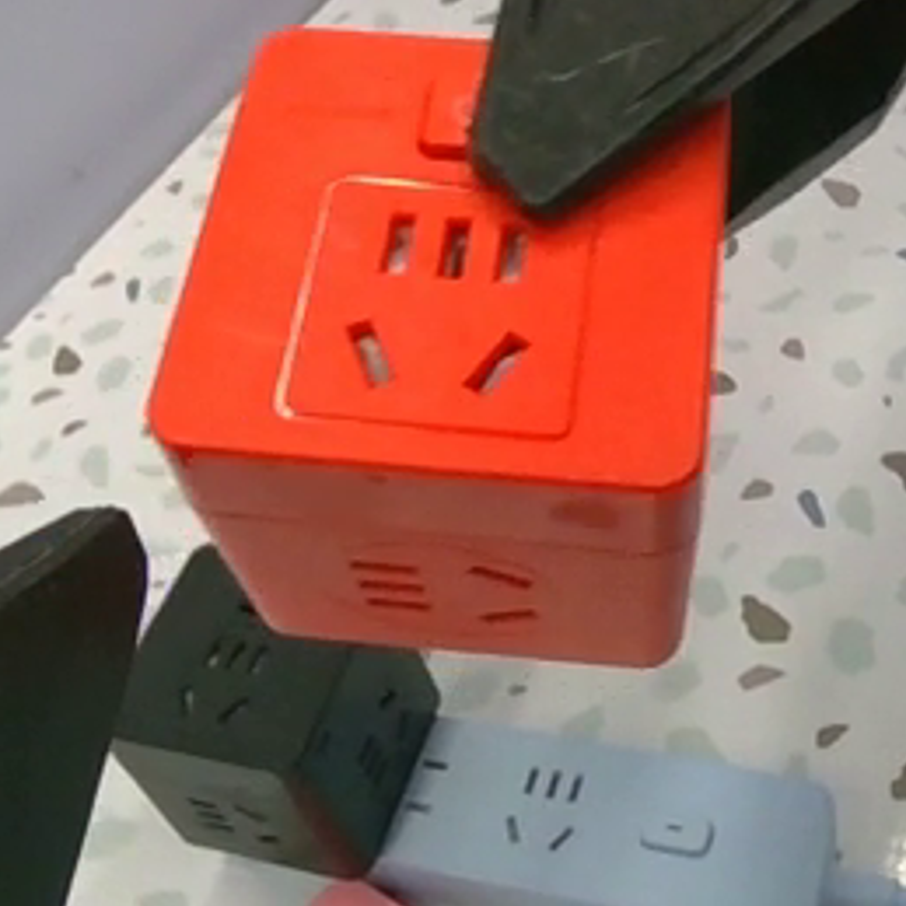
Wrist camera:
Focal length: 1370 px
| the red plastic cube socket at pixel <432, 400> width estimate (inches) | 2.3 |
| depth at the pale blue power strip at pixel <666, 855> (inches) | 13.5 |
